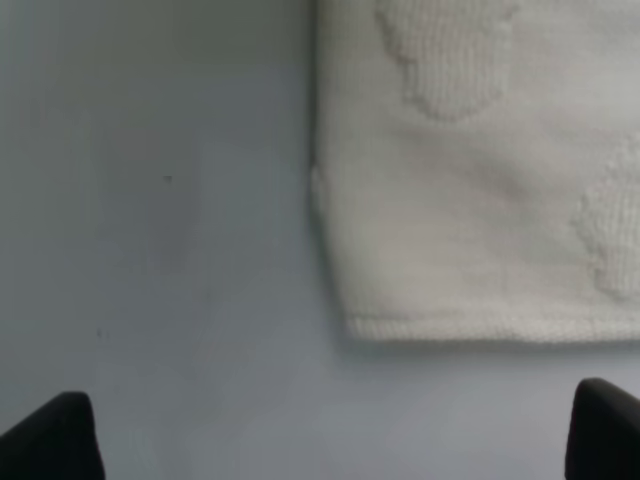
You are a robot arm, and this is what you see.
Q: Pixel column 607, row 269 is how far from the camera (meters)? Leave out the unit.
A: 0.153
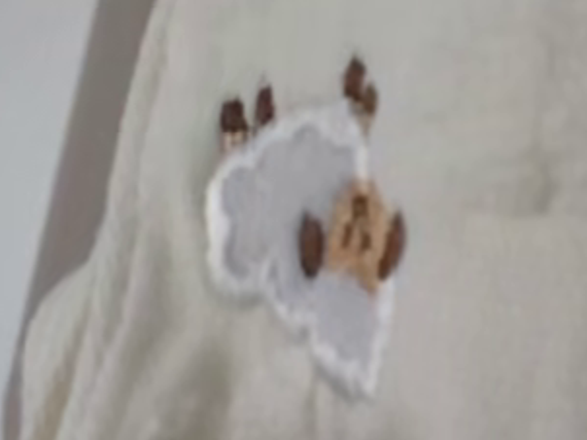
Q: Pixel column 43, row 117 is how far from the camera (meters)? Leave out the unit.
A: 0.307
